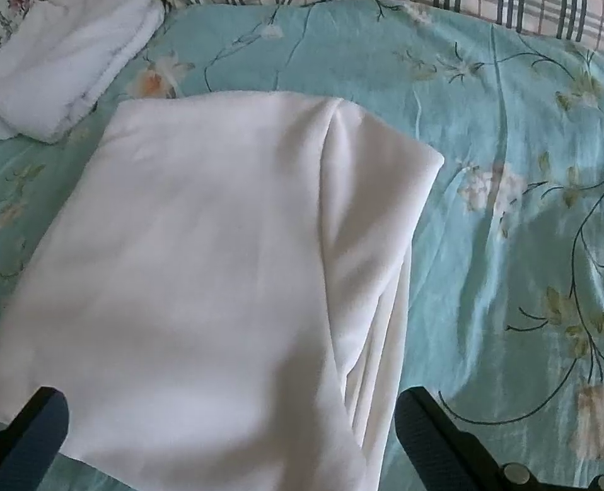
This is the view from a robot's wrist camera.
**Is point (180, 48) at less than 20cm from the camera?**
nope

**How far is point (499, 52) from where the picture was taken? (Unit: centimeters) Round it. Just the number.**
36

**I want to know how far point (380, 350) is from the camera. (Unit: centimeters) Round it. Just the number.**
20

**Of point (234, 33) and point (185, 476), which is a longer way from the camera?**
point (234, 33)

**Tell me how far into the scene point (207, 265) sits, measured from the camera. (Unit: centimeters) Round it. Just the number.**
22

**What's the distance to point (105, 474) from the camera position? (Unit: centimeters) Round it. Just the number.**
18

